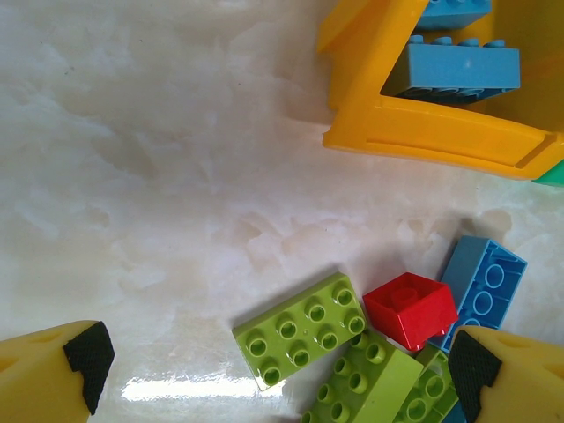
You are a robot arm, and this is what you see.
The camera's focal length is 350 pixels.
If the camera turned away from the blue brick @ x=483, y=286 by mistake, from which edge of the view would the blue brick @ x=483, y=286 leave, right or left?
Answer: right
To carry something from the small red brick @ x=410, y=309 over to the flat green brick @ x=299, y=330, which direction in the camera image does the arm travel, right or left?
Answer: left
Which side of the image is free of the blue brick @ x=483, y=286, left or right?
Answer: left
